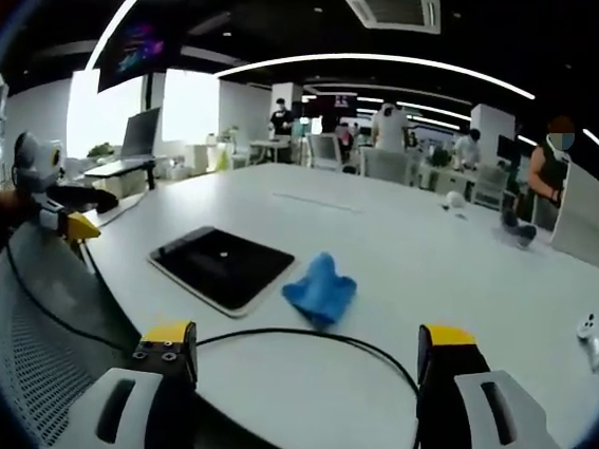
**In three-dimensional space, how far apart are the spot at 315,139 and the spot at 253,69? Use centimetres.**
437.1 cm

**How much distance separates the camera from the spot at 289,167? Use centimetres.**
126.5 cm

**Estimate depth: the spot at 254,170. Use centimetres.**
111.9 cm

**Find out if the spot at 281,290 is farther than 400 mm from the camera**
no

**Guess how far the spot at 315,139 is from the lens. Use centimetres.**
237.8 cm

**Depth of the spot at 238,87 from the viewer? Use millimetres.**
5209 mm

